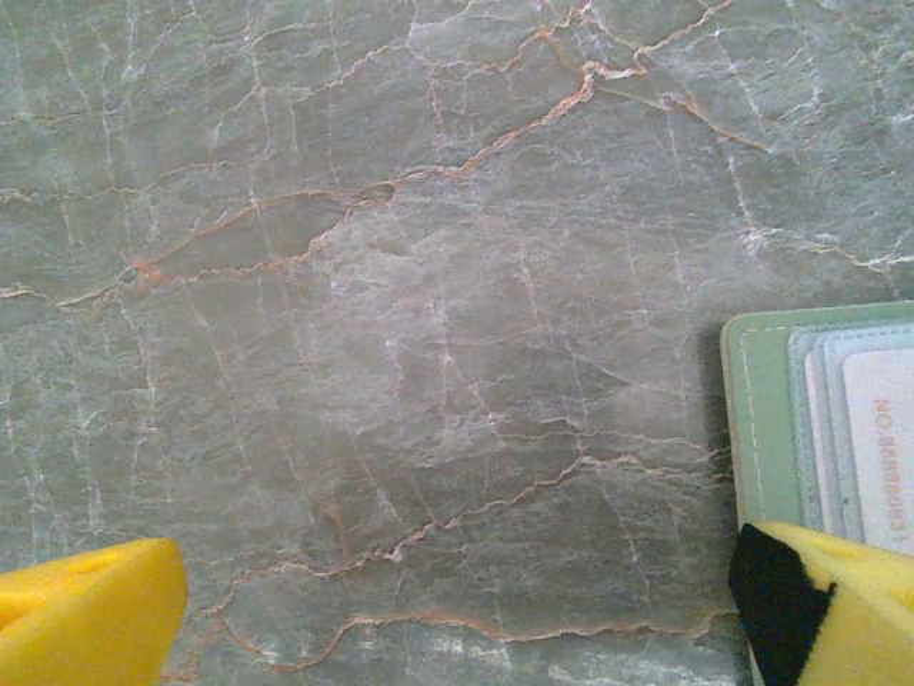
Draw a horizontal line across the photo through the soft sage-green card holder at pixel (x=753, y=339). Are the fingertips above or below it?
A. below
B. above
A
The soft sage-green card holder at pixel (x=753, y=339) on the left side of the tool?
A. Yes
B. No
B
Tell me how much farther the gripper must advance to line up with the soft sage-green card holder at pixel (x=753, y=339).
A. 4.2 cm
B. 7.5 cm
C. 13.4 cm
A
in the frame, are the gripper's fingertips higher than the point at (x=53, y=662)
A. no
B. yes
B
